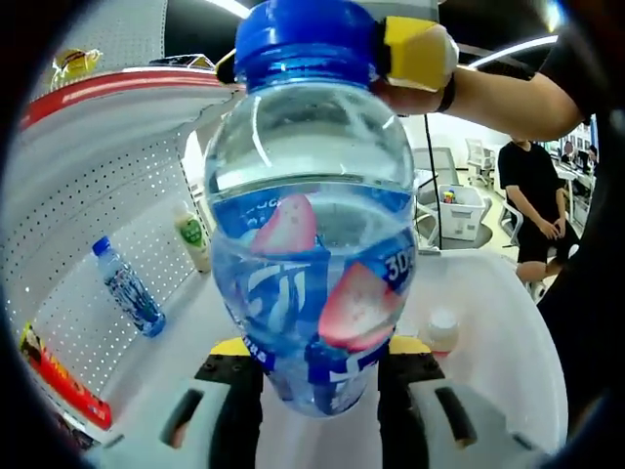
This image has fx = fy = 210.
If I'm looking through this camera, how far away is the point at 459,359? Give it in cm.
Approx. 21.8 centimetres.
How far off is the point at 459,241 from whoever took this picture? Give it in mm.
Approx. 1018 millimetres.
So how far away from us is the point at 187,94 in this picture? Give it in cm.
Approx. 20.2 centimetres.
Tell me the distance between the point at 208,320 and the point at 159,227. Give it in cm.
Approx. 27.6 centimetres.
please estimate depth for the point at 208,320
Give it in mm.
Approx. 302 millimetres.
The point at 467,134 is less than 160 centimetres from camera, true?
No.
